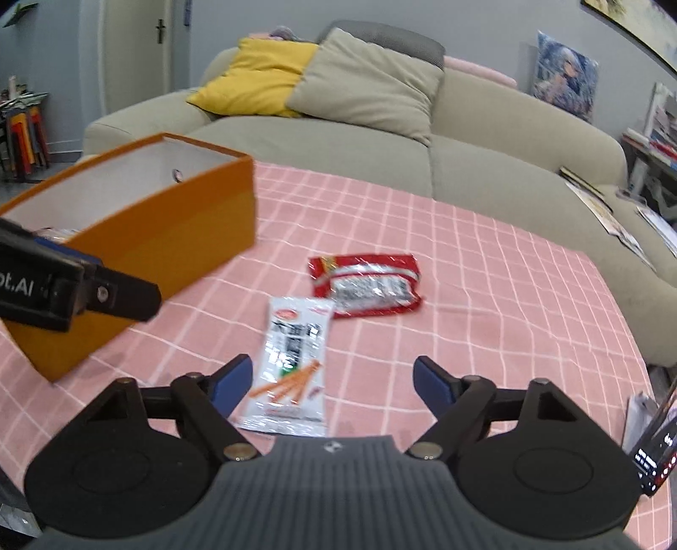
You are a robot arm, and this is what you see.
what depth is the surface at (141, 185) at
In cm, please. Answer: 39.0 centimeters
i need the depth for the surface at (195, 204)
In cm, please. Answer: 26.7 centimeters
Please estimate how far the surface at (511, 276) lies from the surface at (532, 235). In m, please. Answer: 0.171 meters
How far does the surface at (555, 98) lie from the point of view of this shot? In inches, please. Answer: 35.7 inches
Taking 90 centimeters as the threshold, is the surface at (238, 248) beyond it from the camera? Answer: nope
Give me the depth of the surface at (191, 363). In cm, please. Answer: 24.3 centimeters
